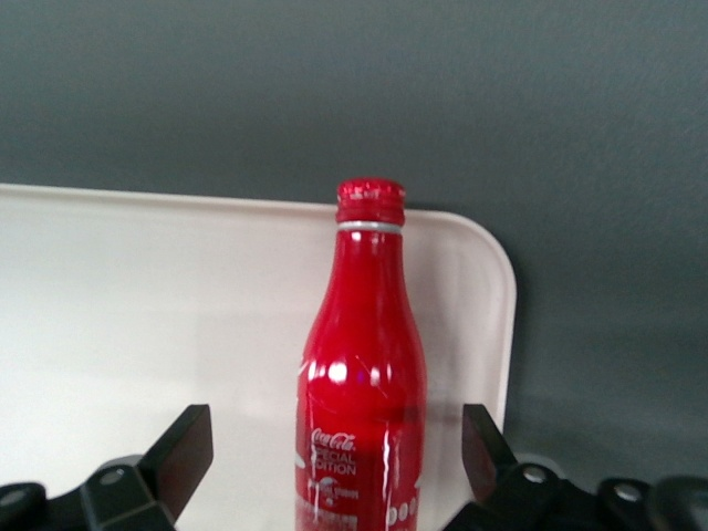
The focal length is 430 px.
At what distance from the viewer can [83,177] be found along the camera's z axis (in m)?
0.25

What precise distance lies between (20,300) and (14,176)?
75mm

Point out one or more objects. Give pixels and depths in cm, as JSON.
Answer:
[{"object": "bottle", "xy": [362, 366], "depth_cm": 15.7}, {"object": "tray", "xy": [156, 299], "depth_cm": 23.0}]

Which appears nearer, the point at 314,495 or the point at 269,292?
the point at 314,495

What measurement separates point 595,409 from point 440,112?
0.15 m

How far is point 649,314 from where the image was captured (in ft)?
0.59

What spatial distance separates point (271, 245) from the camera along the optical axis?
21.8 centimetres

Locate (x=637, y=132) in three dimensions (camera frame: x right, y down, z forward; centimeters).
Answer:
(12.4, -6.0, 18.8)

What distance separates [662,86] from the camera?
18.7 centimetres

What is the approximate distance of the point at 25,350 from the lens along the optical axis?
0.803 ft

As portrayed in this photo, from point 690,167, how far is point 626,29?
0.228 feet

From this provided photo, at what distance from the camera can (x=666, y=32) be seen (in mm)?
189

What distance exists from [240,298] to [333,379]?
8.4cm

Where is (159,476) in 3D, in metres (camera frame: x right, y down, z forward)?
(-0.050, 0.053, 0.107)

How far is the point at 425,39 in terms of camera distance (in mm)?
211

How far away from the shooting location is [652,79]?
0.19 meters

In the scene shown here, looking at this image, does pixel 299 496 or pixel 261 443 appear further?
pixel 261 443

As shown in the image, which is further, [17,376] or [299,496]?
[17,376]
